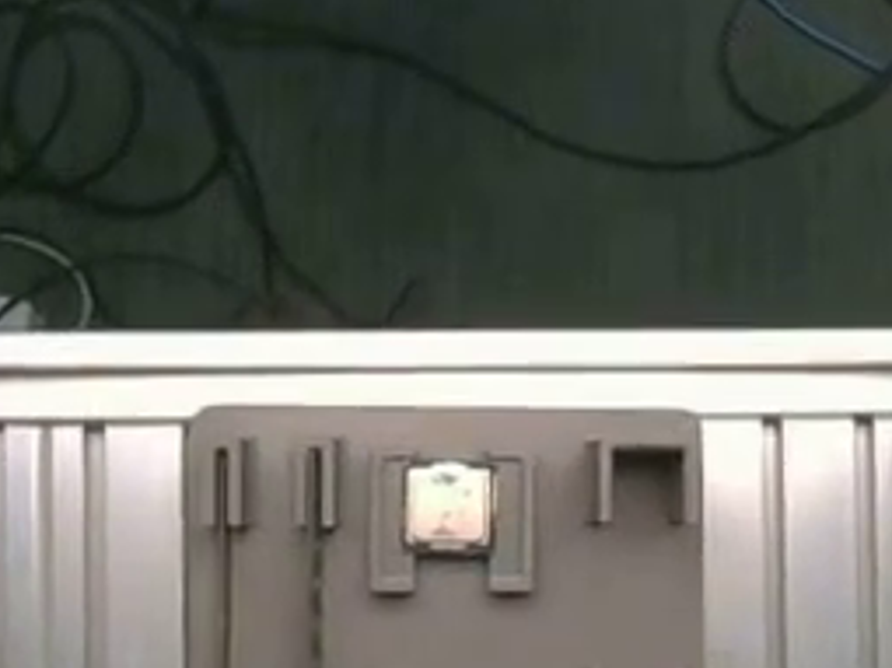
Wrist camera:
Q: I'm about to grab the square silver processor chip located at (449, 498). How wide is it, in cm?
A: 3.5 cm.
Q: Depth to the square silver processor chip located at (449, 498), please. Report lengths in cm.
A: 55.0 cm.
